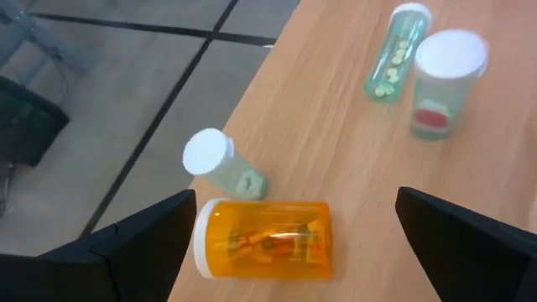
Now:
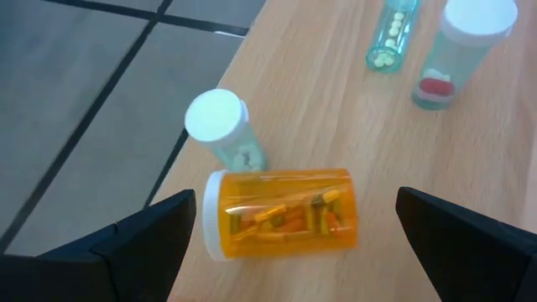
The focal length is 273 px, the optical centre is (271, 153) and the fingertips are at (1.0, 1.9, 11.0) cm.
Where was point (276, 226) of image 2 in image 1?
[266, 249]
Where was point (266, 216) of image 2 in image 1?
[258, 239]
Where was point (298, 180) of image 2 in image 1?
[284, 210]
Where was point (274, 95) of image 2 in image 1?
[279, 124]
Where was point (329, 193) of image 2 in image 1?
[312, 223]
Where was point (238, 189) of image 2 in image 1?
[229, 213]
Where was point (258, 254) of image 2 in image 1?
[248, 275]
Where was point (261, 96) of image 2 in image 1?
[268, 125]
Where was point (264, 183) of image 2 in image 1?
[252, 209]
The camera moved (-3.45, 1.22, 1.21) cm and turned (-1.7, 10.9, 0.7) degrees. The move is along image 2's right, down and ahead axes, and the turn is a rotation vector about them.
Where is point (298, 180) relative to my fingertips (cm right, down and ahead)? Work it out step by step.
Match in image 1: (284, 210)
Lens distortion: small
Corrected for the turn = (284, 210) rotated by (1.7, -10.9, -0.7) degrees = (233, 202)
Shift in x = 233 - 298 = -65 px
Pixels from centre = 233 - 271 = -38 px
Depth = (focal length * move right - pixels from centre * move ahead) / shift = (273 * (-3.45) - (-38) * 1.21) / (-65) = (-941.85 - (-45.98)) / (-65) = -895.87 / (-65) = 13.8 cm
Right of the camera = (x - centre x) * depth / focal length = (298 - 271) * 13.8 / 273 = 1.4 cm
Down from the camera = (y - centre y) * depth / focal length = (180 - 153) * 13.8 / 273 = 1.4 cm
Offset = (right, down, depth) - fingertips = (1.4, 1.4, 13.8) - (1.0, 1.9, 11.0) = (0.4, -0.5, 2.8) cm
Between the fingers? no
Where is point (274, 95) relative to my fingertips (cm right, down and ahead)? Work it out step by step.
Match in image 1: (279, 124)
Lens distortion: small
Corrected for the turn = (279, 124) rotated by (1.7, -10.9, -0.7) degrees = (226, 116)
Shift in x = 226 - 274 = -48 px
Pixels from centre = 226 - 271 = -45 px
Depth = (focal length * move right - pixels from centre * move ahead) / shift = (273 * (-3.45) - (-45) * 1.21) / (-48) = (-941.85 - (-54.45)) / (-48) = -887.4 / (-48) = 18.5 cm
Right of the camera = (x - centre x) * depth / focal length = (274 - 271) * 18.5 / 273 = 0.2 cm
Down from the camera = (y - centre y) * depth / focal length = (95 - 153) * 18.5 / 273 = -3.9 cm
Offset = (right, down, depth) - fingertips = (0.2, -3.9, 18.5) - (1.0, 1.9, 11.0) = (-0.8, -5.8, 7.5) cm
Between the fingers? no
